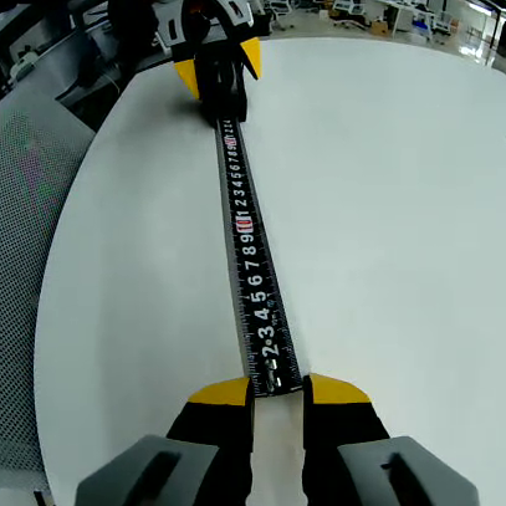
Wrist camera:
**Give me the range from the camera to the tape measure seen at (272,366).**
0.12 meters

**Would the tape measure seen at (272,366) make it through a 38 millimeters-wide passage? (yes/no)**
yes

